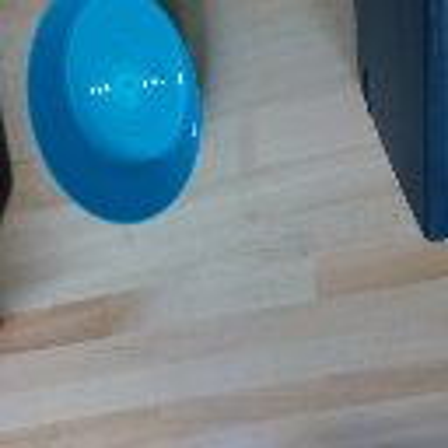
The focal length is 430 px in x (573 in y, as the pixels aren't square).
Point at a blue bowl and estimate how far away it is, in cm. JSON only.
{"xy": [113, 106], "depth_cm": 34.0}
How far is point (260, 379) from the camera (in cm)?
43.2
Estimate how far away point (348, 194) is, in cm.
36.4
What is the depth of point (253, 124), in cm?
34.5
